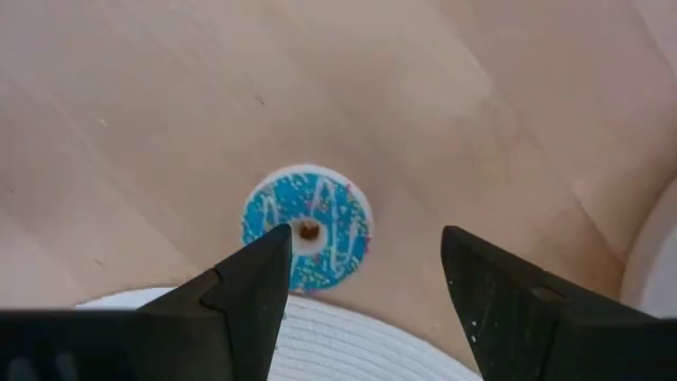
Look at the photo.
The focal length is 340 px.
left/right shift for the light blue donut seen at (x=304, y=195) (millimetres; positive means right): -22
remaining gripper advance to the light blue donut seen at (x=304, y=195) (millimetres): 17
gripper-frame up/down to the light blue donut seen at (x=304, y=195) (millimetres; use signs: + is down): -12
